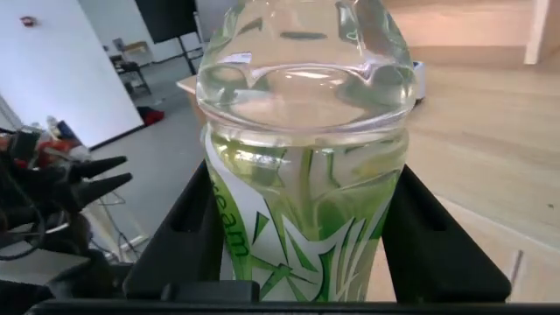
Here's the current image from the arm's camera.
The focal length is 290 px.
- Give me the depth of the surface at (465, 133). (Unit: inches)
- About 15.8 in
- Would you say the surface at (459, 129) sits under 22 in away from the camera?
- Yes
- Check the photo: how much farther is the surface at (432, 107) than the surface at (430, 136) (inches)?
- About 2.6 in
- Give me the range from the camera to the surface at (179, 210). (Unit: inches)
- About 3.4 in
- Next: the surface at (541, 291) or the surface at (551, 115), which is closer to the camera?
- The surface at (541, 291)
